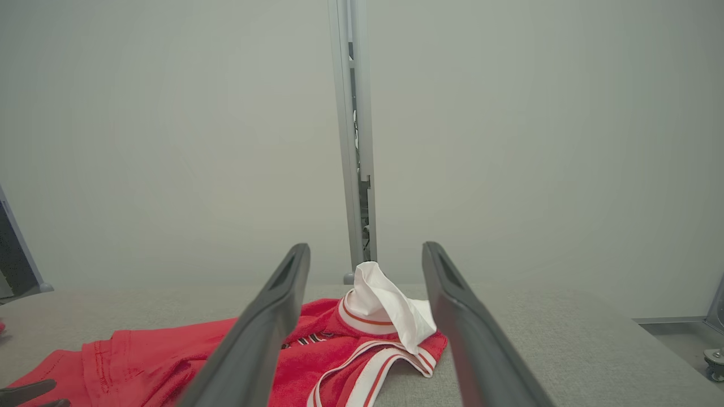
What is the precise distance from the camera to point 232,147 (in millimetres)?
664

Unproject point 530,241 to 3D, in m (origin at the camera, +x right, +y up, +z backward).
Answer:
(0.418, -0.037, -0.685)

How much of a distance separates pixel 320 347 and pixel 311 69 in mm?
570

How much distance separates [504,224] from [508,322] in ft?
1.30

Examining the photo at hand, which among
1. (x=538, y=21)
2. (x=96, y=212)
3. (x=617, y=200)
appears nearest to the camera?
(x=538, y=21)

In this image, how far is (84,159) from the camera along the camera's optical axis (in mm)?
689

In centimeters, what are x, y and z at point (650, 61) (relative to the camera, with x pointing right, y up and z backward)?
(59.3, 33.9, -53.7)

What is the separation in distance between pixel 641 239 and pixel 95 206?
1399 mm

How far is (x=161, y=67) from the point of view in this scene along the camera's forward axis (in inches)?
24.18

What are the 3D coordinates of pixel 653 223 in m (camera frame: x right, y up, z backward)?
(0.693, 0.006, -0.636)

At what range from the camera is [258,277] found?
767mm

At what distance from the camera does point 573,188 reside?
0.64 m

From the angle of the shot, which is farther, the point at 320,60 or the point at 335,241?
the point at 335,241

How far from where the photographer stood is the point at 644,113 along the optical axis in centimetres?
56.9

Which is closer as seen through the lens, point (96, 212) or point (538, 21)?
point (538, 21)

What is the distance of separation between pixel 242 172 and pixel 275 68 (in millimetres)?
249

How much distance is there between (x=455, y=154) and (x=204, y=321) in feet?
1.92

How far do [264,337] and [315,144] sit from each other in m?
0.63

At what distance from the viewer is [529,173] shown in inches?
25.05

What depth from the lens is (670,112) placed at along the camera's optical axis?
0.56m

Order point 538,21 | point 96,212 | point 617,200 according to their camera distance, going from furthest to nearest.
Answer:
point 96,212 → point 617,200 → point 538,21

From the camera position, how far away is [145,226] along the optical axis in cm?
73.9

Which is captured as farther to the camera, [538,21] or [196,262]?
[196,262]
